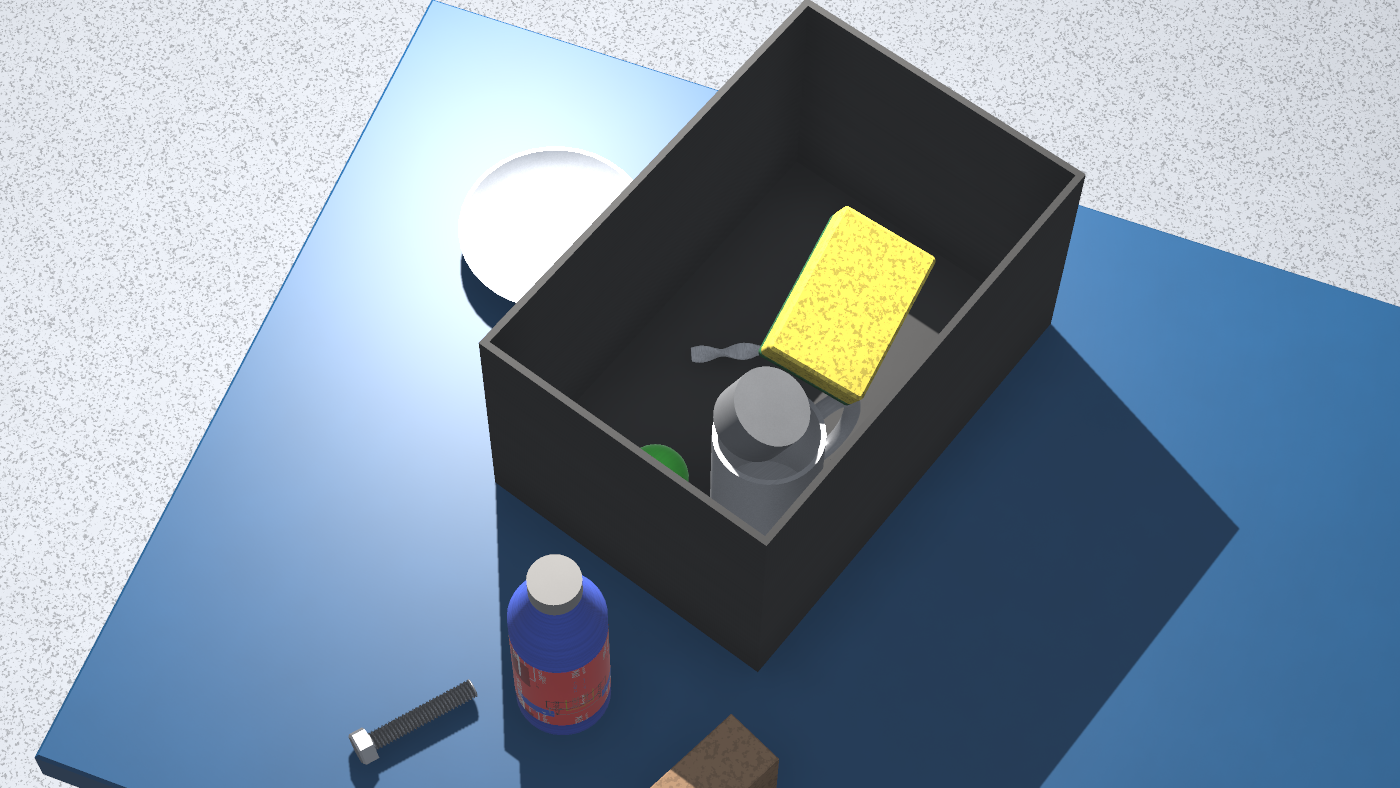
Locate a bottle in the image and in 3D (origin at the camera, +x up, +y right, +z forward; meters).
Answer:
(559, 647), at (-0.137, -0.076, 1.544)

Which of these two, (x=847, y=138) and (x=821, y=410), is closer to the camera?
(x=821, y=410)

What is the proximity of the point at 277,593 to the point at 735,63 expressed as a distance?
1334 millimetres

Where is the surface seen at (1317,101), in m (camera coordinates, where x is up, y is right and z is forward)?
(0.296, 0.626, 2.889)

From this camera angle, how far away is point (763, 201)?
5.955 feet

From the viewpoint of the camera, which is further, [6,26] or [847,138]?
[6,26]

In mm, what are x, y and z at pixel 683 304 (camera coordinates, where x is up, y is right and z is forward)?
(56, -10, 1778)

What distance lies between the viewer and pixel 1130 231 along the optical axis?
181.0 centimetres

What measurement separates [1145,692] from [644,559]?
11.88 inches

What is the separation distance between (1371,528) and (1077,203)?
0.892 feet

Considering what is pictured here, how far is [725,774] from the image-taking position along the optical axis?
158.2 centimetres

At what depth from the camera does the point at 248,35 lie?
291.5 centimetres

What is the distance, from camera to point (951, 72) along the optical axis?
9.519 ft

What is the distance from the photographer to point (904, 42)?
2.919 metres

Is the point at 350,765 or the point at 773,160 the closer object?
the point at 350,765

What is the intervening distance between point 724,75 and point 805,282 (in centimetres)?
129.9

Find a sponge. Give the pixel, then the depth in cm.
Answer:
[847,306], 162.8 cm

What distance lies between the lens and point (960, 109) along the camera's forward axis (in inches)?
65.22

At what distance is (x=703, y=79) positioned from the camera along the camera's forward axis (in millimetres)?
2894
